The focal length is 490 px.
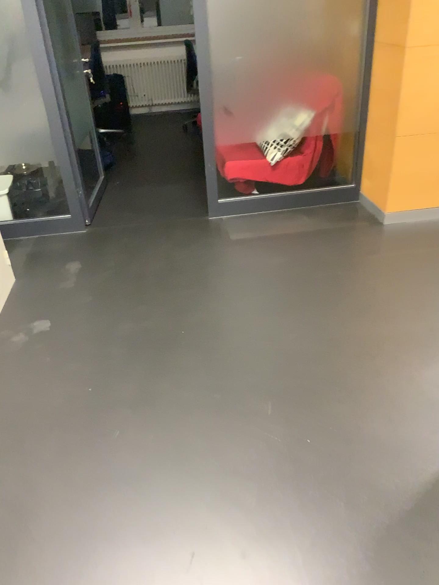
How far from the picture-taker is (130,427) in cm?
185

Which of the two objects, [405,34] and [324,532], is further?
[405,34]

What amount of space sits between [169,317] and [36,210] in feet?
5.68

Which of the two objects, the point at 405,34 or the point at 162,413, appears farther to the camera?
the point at 405,34

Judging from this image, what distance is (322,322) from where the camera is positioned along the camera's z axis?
2357 mm

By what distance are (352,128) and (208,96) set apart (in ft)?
3.53

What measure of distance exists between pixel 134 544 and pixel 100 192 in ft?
10.5

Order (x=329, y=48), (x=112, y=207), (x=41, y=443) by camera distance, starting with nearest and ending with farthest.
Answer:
(x=41, y=443)
(x=329, y=48)
(x=112, y=207)

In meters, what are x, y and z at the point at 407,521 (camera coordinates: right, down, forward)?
(0.57, 0.71, 1.46)

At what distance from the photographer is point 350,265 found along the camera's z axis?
9.26 ft

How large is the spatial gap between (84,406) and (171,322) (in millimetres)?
647

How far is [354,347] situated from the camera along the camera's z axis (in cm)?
218

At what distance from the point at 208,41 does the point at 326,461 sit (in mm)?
2526

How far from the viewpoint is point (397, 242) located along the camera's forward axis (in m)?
3.05

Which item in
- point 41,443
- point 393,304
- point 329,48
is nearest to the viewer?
point 41,443

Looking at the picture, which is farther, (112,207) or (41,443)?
(112,207)

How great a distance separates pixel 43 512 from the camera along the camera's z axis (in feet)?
5.12

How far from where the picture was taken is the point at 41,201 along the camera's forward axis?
143 inches

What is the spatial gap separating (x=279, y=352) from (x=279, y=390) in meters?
0.25

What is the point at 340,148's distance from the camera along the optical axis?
3619mm

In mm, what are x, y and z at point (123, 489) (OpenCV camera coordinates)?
(-317, 677, 1617)

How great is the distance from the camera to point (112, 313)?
2.55 meters

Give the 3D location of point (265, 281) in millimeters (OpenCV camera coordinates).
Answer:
(263, -28, 2727)
